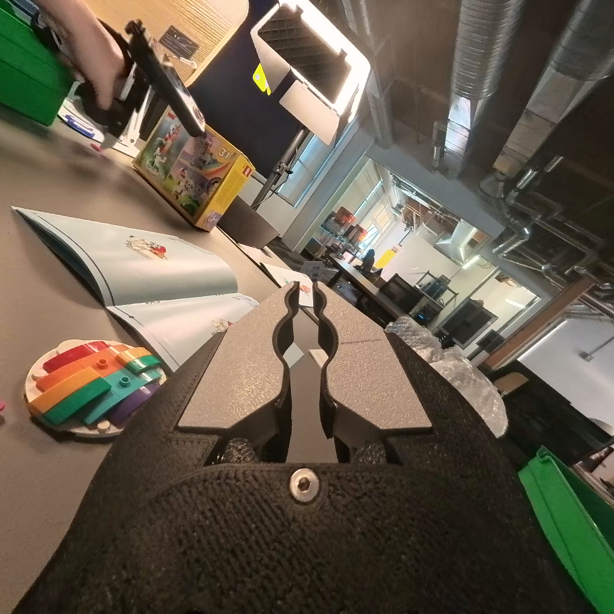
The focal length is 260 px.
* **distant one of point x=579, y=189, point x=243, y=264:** Point x=579, y=189.
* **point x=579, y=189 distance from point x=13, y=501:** 4.93 meters.
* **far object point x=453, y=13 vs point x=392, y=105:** Point x=392, y=105.
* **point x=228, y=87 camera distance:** 1.56 meters.
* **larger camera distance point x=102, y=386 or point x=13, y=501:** Point x=102, y=386.
